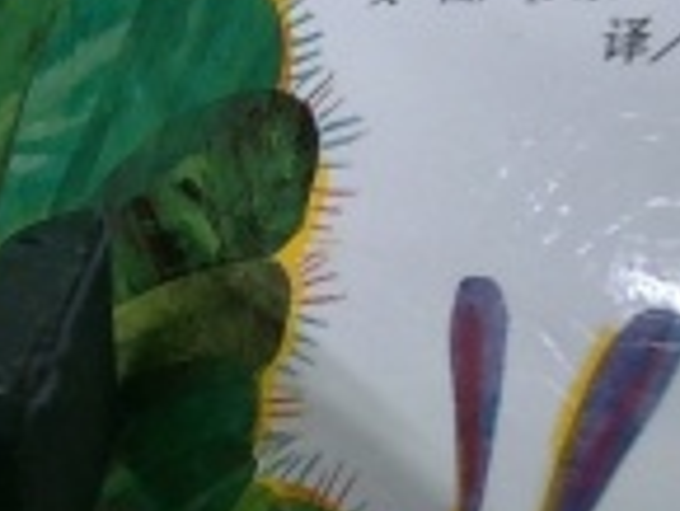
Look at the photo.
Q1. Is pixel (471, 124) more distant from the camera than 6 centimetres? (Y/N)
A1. Y

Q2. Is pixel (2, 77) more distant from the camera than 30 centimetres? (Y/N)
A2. N

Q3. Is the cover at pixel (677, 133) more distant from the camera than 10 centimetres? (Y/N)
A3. N

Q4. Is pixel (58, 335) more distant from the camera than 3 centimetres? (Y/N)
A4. Y

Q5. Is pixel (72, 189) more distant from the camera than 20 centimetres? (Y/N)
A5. N

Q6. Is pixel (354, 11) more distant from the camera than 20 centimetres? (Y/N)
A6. N

